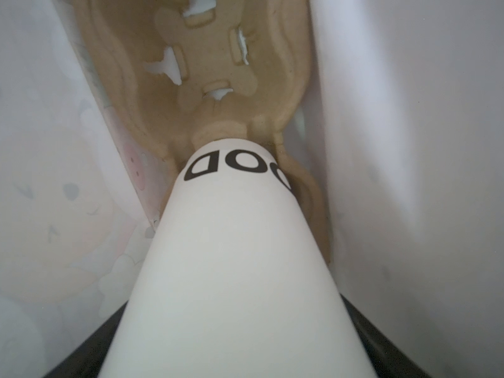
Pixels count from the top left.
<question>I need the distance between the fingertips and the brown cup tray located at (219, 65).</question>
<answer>11.6 centimeters in a straight line.</answer>
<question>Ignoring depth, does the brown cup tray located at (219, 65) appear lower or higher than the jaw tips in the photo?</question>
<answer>The brown cup tray located at (219, 65) is higher in the photo.</answer>
